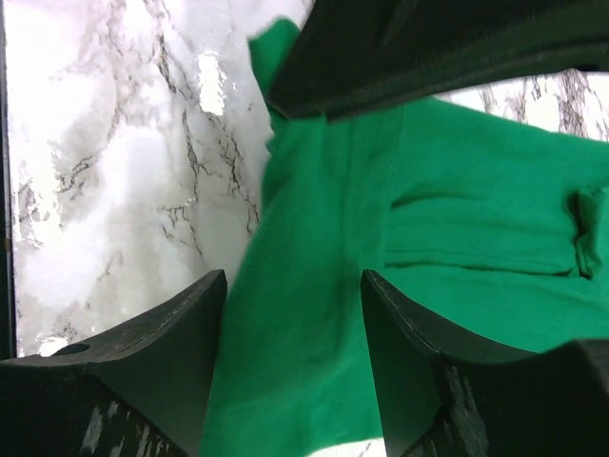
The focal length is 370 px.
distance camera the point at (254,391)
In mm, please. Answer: 154 mm
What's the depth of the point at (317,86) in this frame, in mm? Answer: 105 mm
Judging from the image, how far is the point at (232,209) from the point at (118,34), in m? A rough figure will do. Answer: 0.10 m
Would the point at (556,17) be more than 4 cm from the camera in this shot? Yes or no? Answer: yes
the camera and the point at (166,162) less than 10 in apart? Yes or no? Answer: yes
